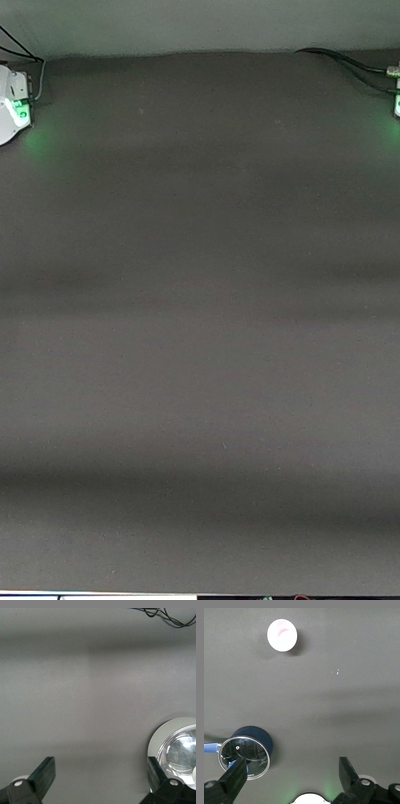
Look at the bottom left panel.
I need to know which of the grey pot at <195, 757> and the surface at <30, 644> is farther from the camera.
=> surface at <30, 644>
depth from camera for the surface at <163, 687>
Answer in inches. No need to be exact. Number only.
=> 21
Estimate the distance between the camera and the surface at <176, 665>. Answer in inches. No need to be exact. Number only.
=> 21
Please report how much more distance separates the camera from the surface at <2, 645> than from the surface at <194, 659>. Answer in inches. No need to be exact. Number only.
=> 4
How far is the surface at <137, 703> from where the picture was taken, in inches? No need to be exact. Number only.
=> 22
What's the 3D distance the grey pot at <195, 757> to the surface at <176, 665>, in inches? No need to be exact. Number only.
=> 12
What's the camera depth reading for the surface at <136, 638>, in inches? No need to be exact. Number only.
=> 21
